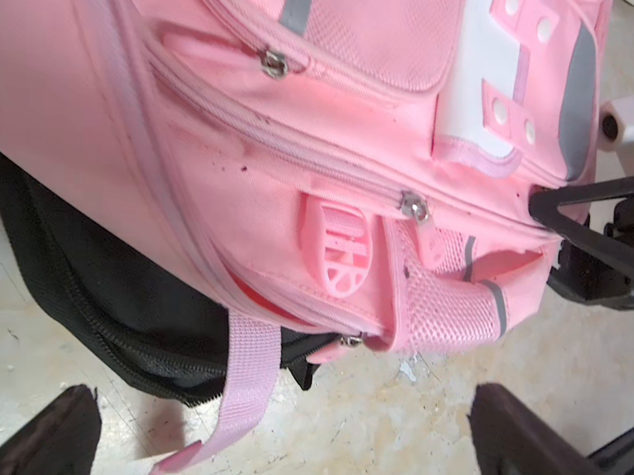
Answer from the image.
<question>How distant is the pink rubber badge at <341, 253> from the gripper fingertips? Tell me briefly.</question>
<answer>The gap is 0.069 m.</answer>
<question>What depth does the camera see the loose pink strap at <248, 379> at? Tell me briefly.</question>
<answer>Roughly 0.155 m.</answer>
<question>Is the gripper lined up with the loose pink strap at <248, 379> to within 0.03 m? Write 1 for yes and 0 for no.</question>
<answer>0</answer>
